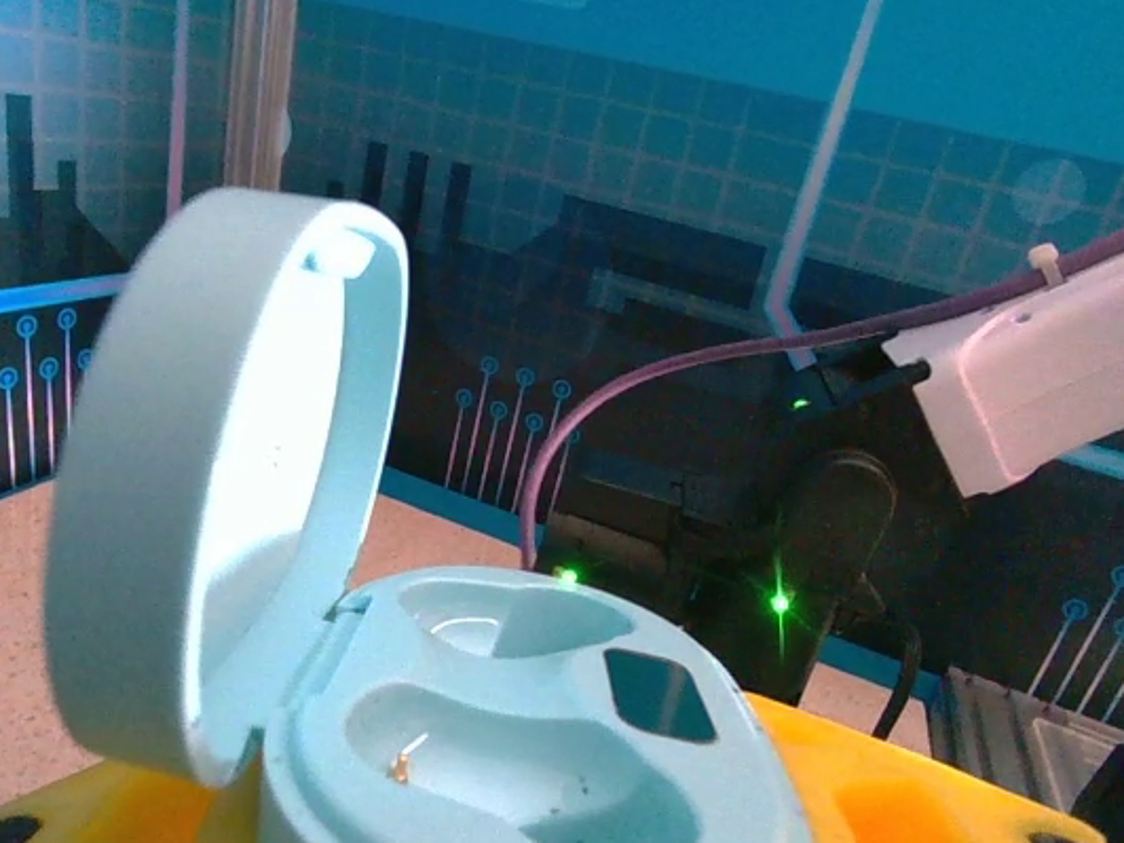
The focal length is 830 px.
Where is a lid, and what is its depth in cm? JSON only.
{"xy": [167, 651], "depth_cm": 4.7}
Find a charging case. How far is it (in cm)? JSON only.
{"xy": [510, 757], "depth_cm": 6.2}
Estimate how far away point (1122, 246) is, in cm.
27.4
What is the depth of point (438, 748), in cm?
6.3
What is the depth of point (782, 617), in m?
0.323
